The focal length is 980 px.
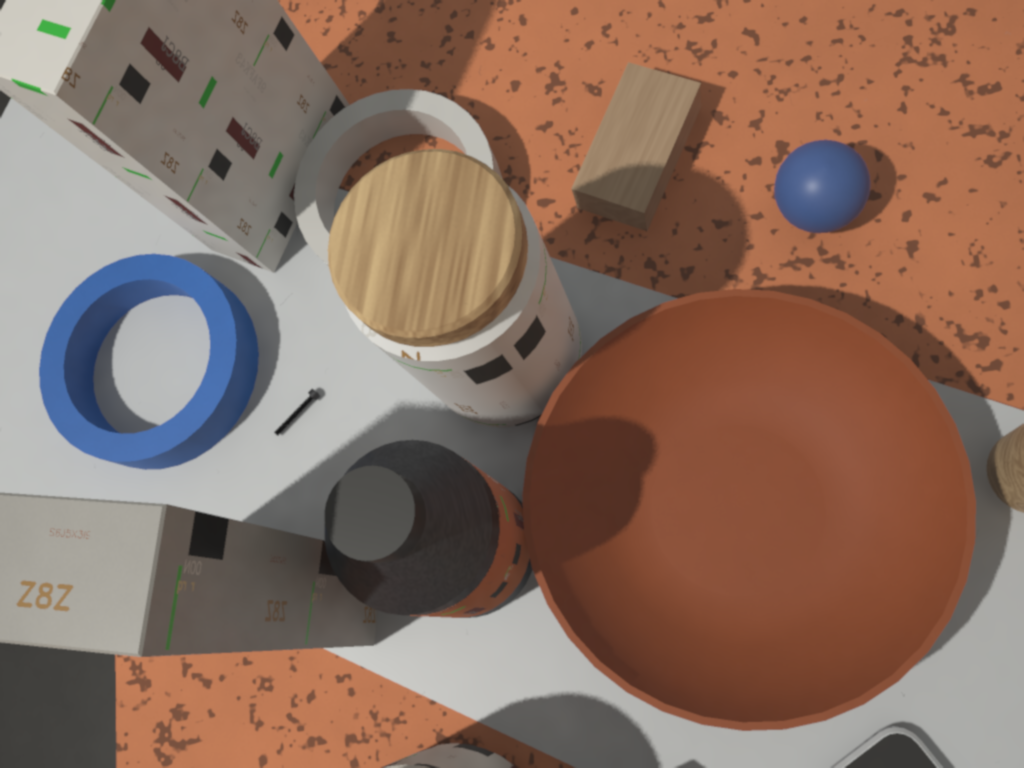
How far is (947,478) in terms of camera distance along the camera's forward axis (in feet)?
1.226

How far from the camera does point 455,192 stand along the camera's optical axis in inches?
12.69

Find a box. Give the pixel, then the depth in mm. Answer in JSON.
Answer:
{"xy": [165, 582], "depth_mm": 266}

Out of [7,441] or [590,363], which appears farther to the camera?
[7,441]

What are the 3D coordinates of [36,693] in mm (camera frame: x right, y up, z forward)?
(-597, -389, 1231)

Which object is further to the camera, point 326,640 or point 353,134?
point 353,134

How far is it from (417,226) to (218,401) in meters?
0.176

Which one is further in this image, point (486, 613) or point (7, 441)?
point (7, 441)

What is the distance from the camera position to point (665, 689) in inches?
14.80

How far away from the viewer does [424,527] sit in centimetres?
31.9

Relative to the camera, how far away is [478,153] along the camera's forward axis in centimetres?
45.5

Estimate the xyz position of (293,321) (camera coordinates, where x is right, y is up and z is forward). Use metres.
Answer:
(-0.107, 0.031, 0.480)

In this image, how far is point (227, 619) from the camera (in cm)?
30.1

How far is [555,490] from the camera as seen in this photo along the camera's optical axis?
40.8 cm

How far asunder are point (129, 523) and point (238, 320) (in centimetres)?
21.3

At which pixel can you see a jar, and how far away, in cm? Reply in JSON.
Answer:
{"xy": [455, 285], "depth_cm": 31.4}

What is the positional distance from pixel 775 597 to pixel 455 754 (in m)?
0.143

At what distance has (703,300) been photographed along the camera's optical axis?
40.2 cm

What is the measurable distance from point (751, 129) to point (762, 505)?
17.7cm
